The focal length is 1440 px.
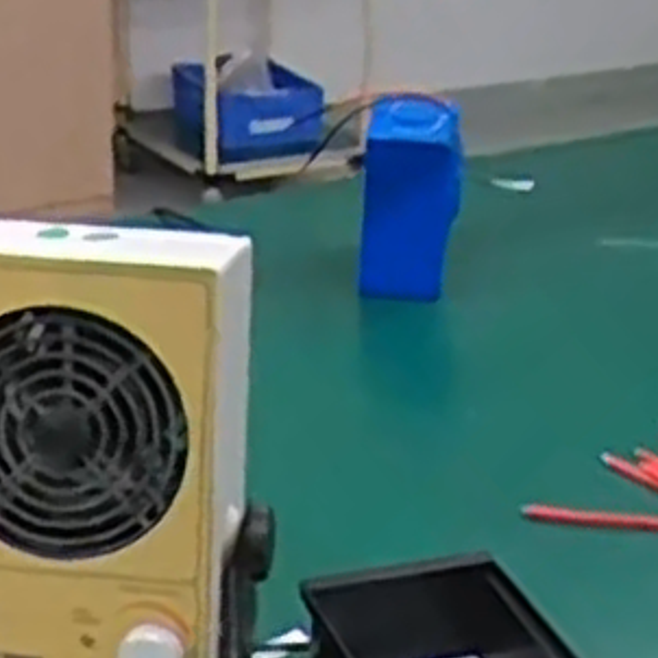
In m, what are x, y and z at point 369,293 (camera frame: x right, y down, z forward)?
(0.033, -0.029, 1.178)

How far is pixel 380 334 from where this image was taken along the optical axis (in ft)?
3.95

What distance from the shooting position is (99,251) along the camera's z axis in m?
0.65

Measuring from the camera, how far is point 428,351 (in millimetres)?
1198

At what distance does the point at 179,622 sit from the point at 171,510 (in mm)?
50

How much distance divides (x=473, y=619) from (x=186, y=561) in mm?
180

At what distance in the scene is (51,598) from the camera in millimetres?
635

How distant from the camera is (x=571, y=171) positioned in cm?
146.4

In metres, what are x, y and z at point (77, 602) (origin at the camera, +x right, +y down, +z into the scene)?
(-0.111, 0.121, 0.634)

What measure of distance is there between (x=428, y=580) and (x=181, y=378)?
203 millimetres

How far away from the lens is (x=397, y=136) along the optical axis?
3.756 ft

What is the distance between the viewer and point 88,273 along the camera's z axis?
1.967 feet

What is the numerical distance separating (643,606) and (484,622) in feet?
0.62

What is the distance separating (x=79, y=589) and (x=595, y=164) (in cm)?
96.4

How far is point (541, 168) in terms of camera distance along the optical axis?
4.791 ft

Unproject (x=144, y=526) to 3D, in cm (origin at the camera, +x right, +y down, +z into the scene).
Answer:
(-8.1, 8.7, 63.0)

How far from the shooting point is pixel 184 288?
59.7 centimetres
